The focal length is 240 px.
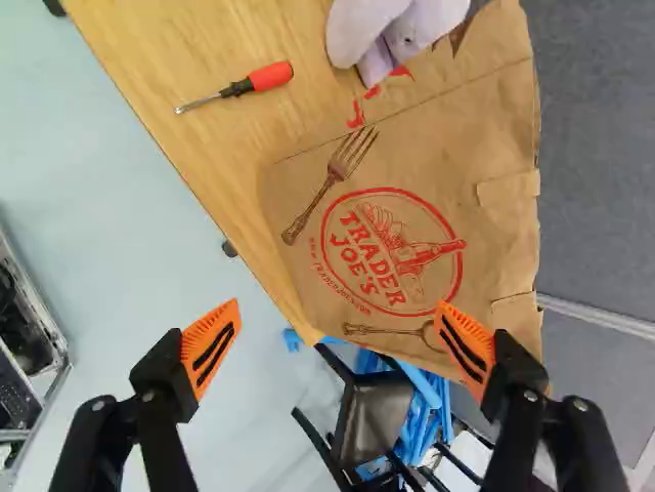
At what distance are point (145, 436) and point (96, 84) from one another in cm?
110.9

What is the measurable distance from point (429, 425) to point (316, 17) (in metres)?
2.219

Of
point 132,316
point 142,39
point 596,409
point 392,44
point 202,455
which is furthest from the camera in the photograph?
point 202,455

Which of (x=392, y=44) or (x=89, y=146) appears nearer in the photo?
(x=392, y=44)

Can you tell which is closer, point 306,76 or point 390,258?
point 390,258

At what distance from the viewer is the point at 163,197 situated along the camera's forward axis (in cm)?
87.9

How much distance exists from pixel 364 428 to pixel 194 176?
1174 mm

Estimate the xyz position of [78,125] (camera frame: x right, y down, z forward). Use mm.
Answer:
(-801, -406, 720)

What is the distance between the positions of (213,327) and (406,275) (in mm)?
225

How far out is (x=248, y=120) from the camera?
0.355 meters

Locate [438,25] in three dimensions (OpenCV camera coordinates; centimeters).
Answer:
(13.3, -30.5, 31.2)

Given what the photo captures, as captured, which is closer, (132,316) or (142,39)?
(142,39)

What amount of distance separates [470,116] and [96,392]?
53.01 inches

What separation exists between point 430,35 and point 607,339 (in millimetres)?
963

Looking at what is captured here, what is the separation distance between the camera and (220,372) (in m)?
1.120

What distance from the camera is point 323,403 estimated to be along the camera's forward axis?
1.513 m

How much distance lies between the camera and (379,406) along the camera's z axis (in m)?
1.087

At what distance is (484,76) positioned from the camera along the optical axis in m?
0.170

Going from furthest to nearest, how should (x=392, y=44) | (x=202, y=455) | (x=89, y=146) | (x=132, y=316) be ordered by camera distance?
(x=202, y=455) > (x=132, y=316) > (x=89, y=146) > (x=392, y=44)

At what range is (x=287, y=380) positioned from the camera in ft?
4.363

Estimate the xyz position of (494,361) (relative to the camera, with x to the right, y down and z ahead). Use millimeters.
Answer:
(77, 51, 118)

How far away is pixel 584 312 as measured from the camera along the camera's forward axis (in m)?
0.695

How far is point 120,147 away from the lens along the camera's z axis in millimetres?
787
